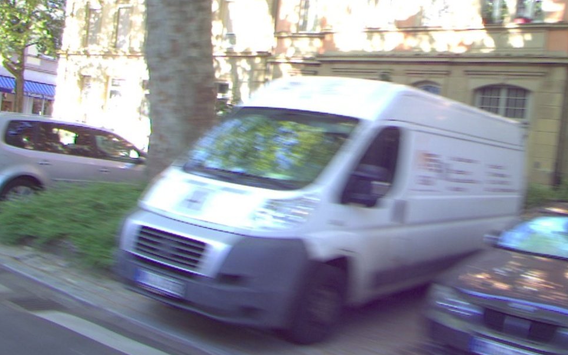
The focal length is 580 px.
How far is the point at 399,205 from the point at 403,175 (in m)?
0.29

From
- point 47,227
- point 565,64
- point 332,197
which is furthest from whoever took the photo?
point 565,64

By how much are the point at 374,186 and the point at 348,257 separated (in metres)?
0.66

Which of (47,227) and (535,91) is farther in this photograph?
(535,91)

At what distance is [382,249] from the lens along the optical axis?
557cm

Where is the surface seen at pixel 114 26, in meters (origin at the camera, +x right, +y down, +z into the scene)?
(-7.82, -6.89, 29.47)

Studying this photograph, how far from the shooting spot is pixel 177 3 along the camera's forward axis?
8174mm

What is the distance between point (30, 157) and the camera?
10.2 m

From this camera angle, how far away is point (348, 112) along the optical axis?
5618mm

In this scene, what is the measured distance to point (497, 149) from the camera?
7.69 m

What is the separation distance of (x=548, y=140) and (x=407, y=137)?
10.9m

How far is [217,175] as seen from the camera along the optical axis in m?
5.58

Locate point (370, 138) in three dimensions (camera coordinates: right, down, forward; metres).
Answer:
(0.81, -0.35, 5.34)

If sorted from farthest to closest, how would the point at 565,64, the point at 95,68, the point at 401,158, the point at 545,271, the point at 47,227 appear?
the point at 95,68 > the point at 565,64 > the point at 47,227 > the point at 401,158 > the point at 545,271

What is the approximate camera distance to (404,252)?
5.88 meters

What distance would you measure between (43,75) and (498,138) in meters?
41.5

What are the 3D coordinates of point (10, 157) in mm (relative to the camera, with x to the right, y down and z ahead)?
(-4133, -299, 9928)

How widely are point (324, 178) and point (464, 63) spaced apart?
12.8 metres

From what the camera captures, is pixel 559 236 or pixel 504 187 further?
pixel 504 187

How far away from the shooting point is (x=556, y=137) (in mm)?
14742

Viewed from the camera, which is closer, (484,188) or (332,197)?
(332,197)

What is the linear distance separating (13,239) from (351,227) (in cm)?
477

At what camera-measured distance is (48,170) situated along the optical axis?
10309mm
